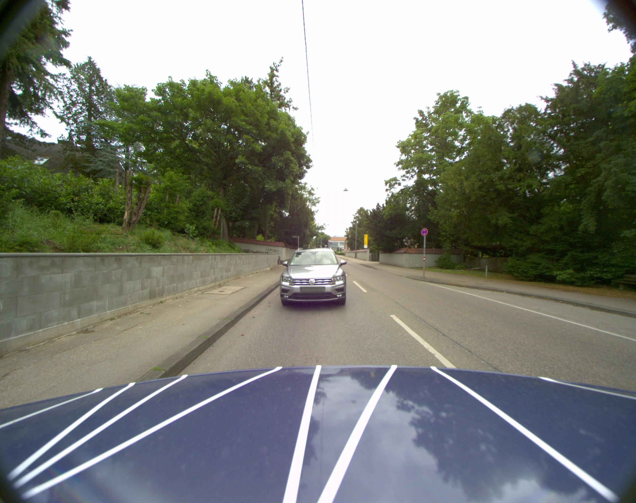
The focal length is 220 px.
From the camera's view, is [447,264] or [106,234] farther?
[447,264]

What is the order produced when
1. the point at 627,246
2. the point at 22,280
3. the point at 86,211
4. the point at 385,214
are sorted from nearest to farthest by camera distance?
the point at 22,280 < the point at 86,211 < the point at 627,246 < the point at 385,214

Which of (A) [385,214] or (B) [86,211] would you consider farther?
(A) [385,214]

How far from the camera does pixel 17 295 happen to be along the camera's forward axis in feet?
9.46

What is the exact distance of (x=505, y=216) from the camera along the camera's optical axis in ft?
39.6

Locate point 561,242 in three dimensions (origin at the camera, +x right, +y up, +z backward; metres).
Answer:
(12.33, 0.57, -11.38)

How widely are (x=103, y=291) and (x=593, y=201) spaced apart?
54.8 feet

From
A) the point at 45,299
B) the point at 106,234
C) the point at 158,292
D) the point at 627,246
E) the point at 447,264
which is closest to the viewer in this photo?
the point at 45,299

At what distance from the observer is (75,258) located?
479 cm

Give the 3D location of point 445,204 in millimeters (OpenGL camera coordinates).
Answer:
(7579, 2947, -13388)

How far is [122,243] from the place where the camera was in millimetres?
7110

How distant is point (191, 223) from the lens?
38.5 ft

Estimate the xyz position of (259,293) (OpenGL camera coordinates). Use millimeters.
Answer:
(-2133, -1435, -8049)

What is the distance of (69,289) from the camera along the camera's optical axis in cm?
349

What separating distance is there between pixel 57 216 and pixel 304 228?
1956cm

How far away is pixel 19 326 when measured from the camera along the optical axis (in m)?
2.91

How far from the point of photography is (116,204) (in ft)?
27.0

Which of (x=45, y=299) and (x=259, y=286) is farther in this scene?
(x=259, y=286)

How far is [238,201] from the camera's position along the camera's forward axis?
17.7 metres

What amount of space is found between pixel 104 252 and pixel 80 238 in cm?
58

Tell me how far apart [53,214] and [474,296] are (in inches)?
555

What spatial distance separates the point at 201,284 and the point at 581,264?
17915 mm

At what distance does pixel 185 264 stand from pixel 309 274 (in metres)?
3.66
